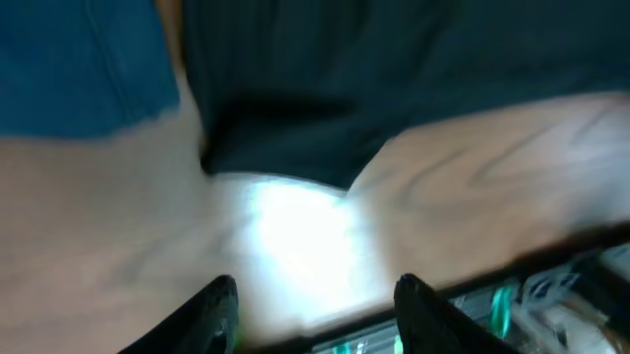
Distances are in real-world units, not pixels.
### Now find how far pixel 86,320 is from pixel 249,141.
~25.9 cm

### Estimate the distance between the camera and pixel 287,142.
~29.8 cm

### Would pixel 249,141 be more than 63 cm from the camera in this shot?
no

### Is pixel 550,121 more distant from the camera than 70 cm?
no

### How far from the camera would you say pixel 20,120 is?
~17.2 cm

